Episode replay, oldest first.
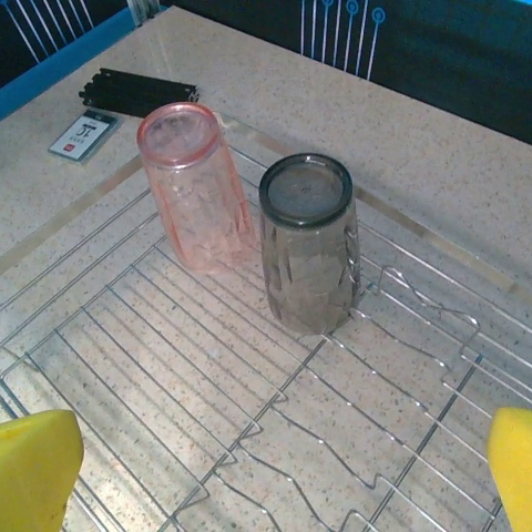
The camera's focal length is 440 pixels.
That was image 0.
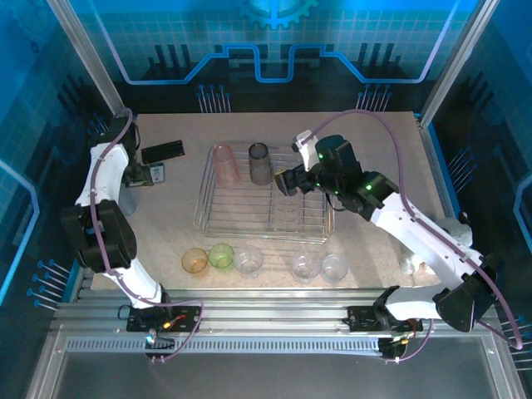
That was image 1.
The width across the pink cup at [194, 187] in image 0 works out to 69 mm.
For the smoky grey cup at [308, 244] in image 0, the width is 68 mm.
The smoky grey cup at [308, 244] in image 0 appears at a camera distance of 275 mm.
